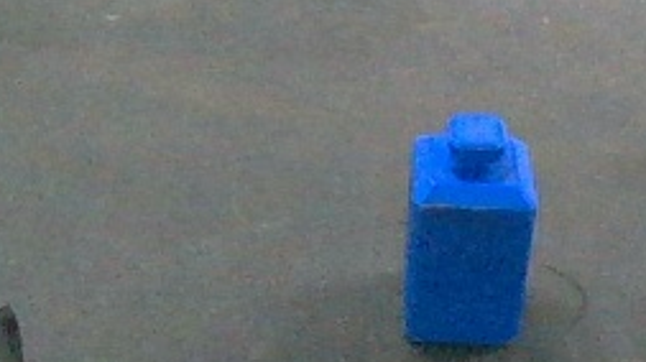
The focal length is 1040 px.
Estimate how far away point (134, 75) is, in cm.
61.0
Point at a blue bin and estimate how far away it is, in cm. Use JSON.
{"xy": [473, 202], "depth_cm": 38.2}
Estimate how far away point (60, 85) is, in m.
0.599
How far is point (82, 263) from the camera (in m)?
0.460
